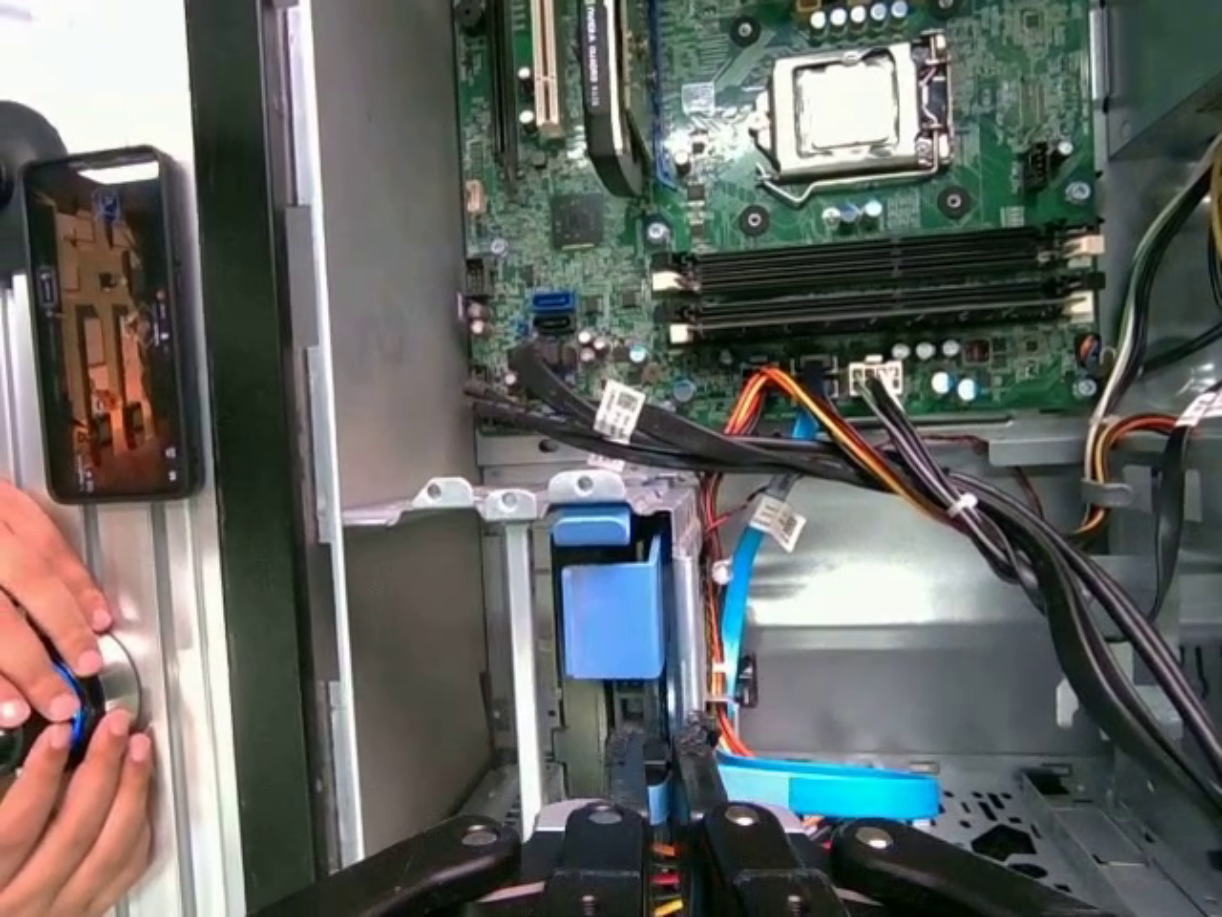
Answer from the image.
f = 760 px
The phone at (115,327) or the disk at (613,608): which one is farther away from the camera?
The phone

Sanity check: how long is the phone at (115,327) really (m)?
0.164 m

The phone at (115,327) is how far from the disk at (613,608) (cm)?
31.7 cm

